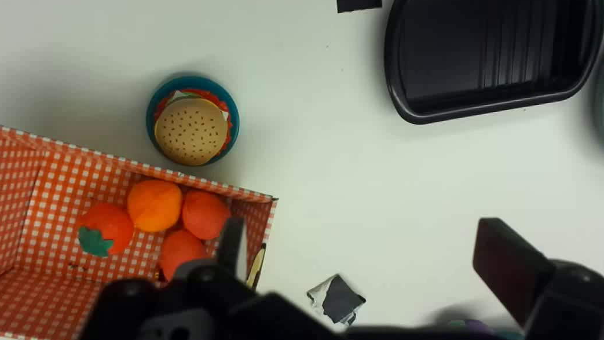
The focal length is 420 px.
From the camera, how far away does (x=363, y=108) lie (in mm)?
508

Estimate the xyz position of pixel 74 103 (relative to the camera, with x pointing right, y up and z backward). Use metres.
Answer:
(-0.240, 0.070, -0.437)

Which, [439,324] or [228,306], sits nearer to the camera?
[228,306]

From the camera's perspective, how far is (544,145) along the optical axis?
57.8cm

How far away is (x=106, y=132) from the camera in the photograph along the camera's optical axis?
453 mm

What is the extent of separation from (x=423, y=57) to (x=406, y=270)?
28.5 centimetres

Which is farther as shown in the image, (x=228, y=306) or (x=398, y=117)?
(x=398, y=117)

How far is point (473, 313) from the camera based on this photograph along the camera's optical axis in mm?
640

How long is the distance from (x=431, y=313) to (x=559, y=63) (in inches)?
14.48

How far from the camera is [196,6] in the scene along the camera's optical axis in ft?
1.43

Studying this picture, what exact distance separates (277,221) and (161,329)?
423 millimetres

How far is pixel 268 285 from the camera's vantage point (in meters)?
0.56

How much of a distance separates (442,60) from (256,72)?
0.709ft

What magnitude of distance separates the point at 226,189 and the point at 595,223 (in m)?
0.55

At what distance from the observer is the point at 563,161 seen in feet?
1.94

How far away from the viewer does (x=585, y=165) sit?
602 millimetres

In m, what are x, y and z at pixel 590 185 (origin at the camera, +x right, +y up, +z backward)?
(0.398, -0.021, -0.614)

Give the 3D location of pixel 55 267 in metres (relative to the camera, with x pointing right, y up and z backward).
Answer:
(-0.274, -0.109, -0.456)

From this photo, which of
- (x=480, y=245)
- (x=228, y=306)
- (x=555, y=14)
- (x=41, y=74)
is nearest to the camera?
(x=228, y=306)

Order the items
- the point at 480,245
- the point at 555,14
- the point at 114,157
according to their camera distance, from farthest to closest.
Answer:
the point at 555,14, the point at 114,157, the point at 480,245

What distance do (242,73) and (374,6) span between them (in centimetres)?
16.4

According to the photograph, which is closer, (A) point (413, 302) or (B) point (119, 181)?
(B) point (119, 181)

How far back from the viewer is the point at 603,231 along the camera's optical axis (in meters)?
0.64
